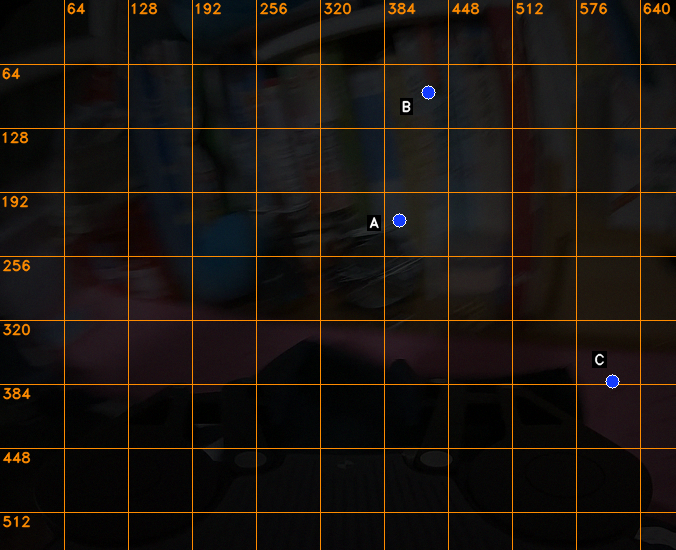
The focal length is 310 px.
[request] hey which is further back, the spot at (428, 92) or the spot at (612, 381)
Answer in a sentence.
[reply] The spot at (428, 92) is more distant.
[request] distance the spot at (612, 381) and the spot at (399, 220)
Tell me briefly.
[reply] Around 8.0 in.
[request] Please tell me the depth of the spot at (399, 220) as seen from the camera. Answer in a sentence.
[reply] The camera is 9.9 in from the spot at (399, 220).
